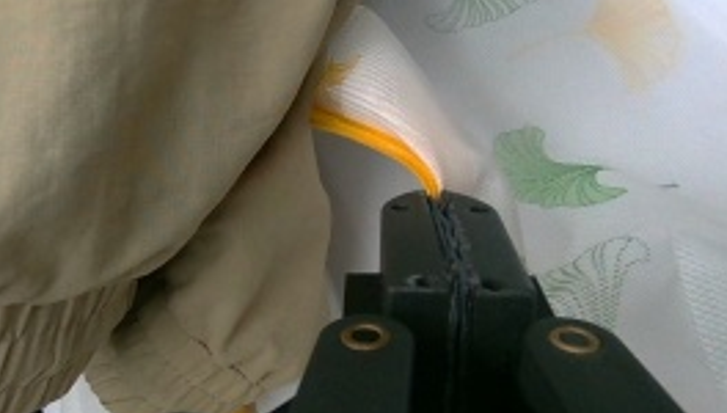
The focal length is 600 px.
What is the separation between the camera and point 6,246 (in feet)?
0.307

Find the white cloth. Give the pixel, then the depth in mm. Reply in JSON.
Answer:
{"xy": [687, 141], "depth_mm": 195}

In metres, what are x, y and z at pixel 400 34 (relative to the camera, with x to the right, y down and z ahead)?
(0.015, -0.068, 0.236)

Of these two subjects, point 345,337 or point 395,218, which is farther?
point 395,218

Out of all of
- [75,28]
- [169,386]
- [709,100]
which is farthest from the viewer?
[709,100]

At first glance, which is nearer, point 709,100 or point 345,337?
point 345,337

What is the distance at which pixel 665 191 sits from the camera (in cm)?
19.2

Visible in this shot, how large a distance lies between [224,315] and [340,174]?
0.077 m

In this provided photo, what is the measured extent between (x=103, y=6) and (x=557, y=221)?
0.148 m

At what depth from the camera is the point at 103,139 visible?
0.388ft

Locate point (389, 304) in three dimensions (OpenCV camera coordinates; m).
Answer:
(0.004, 0.013, 0.083)

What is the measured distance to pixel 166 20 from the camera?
0.118 metres

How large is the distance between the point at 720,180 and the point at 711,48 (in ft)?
0.160

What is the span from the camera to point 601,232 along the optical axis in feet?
0.633

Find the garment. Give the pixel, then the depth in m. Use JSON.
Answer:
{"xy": [39, 72], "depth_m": 0.113}

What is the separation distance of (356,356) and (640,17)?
0.195 meters

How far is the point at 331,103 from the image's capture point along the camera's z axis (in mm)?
151

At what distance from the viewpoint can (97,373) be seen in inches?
6.80

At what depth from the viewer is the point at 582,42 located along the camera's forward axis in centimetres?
21.5
